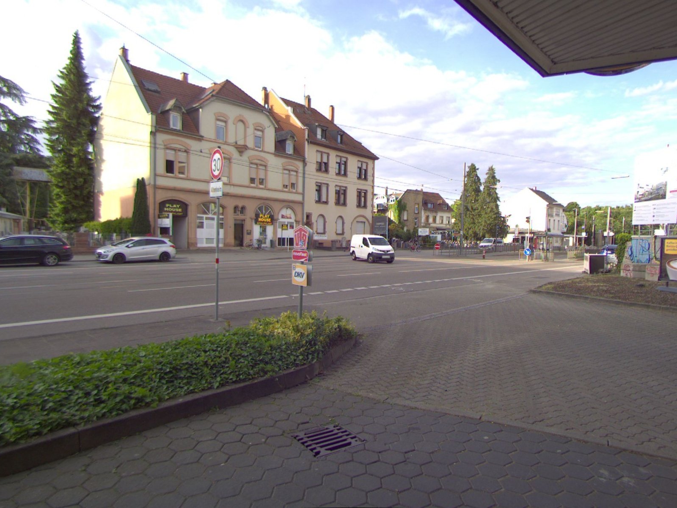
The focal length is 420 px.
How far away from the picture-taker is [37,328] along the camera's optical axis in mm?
7745

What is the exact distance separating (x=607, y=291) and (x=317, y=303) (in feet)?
26.3

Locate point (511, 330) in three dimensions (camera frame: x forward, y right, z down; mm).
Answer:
(7600, 3212, 1366)

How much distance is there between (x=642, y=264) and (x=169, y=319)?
1838 centimetres

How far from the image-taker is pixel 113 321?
8518mm

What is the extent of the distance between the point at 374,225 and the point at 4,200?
54308 mm

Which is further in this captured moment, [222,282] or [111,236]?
[111,236]

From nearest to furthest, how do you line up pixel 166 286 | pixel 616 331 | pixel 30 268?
pixel 616 331 < pixel 166 286 < pixel 30 268

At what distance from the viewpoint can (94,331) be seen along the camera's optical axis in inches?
282

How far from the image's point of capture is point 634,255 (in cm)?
1848

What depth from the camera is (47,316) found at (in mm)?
8756

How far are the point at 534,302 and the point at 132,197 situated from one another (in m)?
30.4

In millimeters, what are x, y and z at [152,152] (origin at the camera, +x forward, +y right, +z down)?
(33235, -14455, -7624)

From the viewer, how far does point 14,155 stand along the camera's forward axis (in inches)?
2591

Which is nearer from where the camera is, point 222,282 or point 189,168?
point 222,282

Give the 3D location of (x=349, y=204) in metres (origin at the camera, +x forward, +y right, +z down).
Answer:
(50.68, 1.41, -5.75)

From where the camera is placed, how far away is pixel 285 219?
43.6m

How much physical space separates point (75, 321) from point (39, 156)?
7181cm

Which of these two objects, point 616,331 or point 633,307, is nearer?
point 616,331

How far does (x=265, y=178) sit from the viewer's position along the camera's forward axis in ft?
135

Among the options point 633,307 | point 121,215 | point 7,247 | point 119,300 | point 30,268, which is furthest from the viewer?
point 121,215

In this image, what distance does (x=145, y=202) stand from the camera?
33019mm

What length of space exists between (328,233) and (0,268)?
33.0 metres
